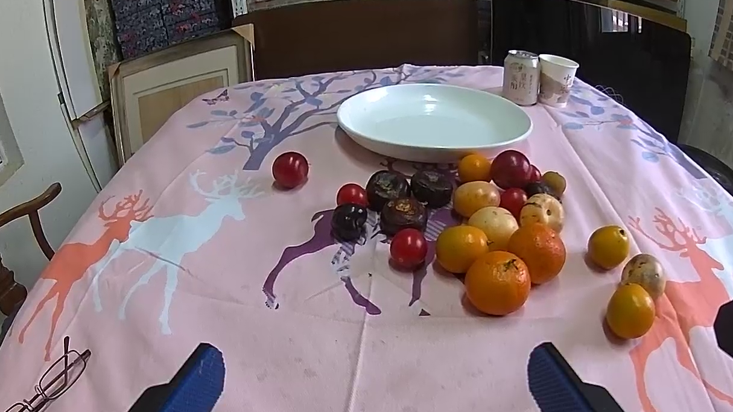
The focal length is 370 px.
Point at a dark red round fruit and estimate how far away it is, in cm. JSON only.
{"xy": [409, 245], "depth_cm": 28.4}
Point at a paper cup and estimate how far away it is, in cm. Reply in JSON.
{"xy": [556, 79], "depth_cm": 53.9}
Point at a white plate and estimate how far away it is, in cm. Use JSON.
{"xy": [418, 123], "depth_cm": 50.0}
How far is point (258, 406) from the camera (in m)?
0.20
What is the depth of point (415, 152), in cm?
38.2
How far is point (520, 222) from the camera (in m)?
0.30
